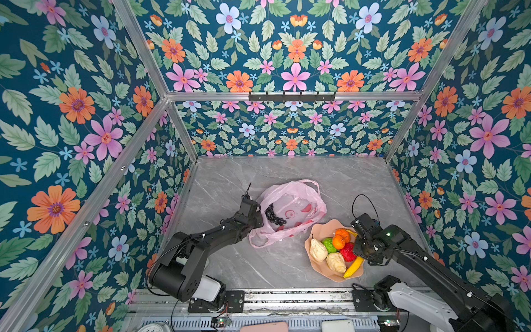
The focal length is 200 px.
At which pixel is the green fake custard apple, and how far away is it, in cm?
(328, 241), 83.8 cm
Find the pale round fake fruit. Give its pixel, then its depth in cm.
(318, 250), 79.6 cm
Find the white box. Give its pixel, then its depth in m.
(345, 324), 0.689 m
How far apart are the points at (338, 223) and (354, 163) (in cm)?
45.7
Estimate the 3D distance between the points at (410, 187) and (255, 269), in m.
0.89
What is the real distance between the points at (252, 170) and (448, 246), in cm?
97.3
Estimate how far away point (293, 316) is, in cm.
72.5
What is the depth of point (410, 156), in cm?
106.6
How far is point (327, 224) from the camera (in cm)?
90.1
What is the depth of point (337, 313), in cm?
73.4
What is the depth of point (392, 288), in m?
0.64
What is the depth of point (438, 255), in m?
0.89
